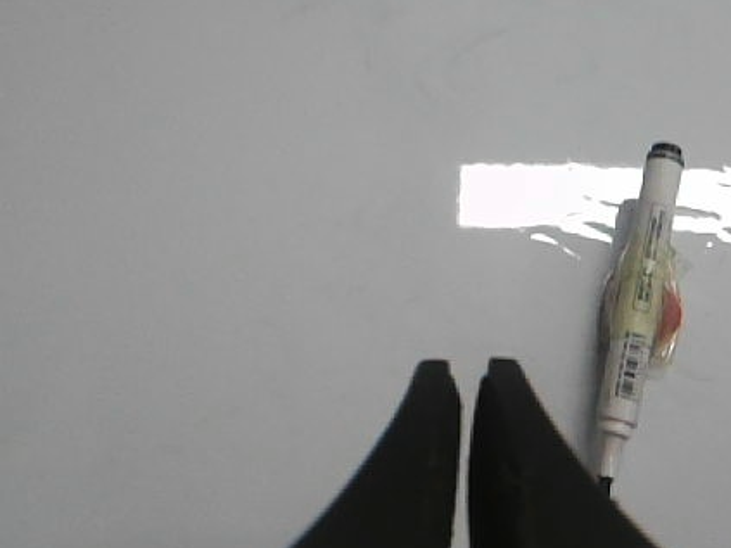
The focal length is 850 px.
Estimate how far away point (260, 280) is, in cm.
33.3
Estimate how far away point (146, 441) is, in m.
0.303
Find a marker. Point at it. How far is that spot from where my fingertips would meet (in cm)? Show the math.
Where the fingertips would meet: pixel (468, 420), depth ≈ 11.6 cm
Marker: pixel (633, 308), depth ≈ 31.5 cm
Ahead = object depth - fingertip depth = 31.5 - 11.6 = 19.9 cm
Right of the fingertips ≈ 6.0 cm
Down from the fingertips ≈ 1.5 cm
Straight-line distance = √(ahead² + right² + down²) = √(19.9² + 6.0² + 1.5²) = 20.8 cm
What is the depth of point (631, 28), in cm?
40.6
